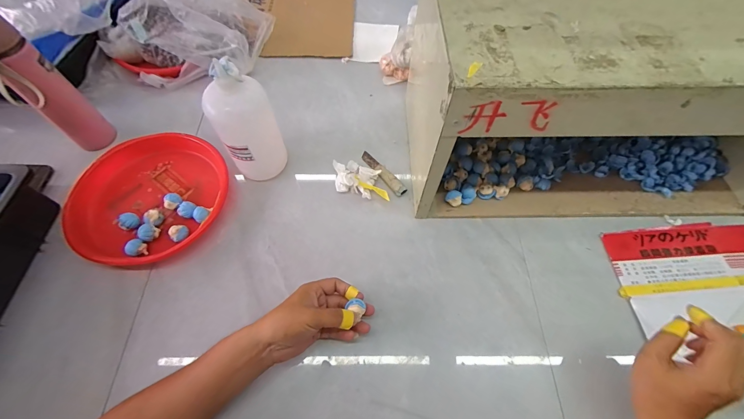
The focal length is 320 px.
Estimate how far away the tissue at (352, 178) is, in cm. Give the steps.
Opposite edges: (332, 161), (380, 172)
Physical span across the line of sight ≈ 8.9 cm
Span in the image = √((380 − 332)² + (172 − 161)²) = 49 px
Depth = focal length × physical span / span in the image = 320 × 8.9 / 49 = 58.1 cm
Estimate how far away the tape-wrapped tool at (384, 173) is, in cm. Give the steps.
Opposite edges: (363, 151), (404, 194)
Physical span across the line of sight ≈ 10.9 cm
Span in the image = √((404 − 363)² + (194 − 151)²) = 59 px
Depth = focal length × physical span / span in the image = 320 × 10.9 / 59 = 59.1 cm
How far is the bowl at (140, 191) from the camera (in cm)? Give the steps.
Opposite edges: (65, 199), (226, 199)
Physical span across the line of sight ≈ 27.6 cm
Span in the image = 226 − 65 = 161 px
Depth = focal length × physical span / span in the image = 320 × 27.6 / 161 = 54.9 cm
